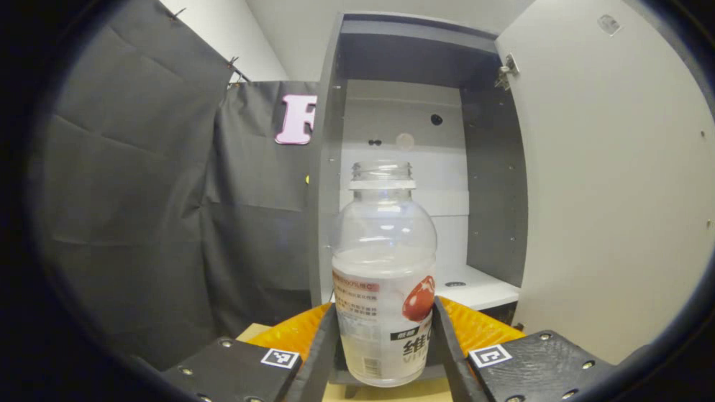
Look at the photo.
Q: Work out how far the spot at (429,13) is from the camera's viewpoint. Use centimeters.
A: Roughly 151.0 centimetres
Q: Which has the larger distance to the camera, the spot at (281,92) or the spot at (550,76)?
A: The spot at (281,92)
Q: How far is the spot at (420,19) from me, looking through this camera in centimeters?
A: Roughly 35.2 centimetres
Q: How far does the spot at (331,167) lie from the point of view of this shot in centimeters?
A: Roughly 43.9 centimetres
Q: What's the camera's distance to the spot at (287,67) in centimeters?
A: Roughly 277.4 centimetres
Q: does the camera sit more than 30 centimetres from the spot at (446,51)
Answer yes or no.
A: Yes
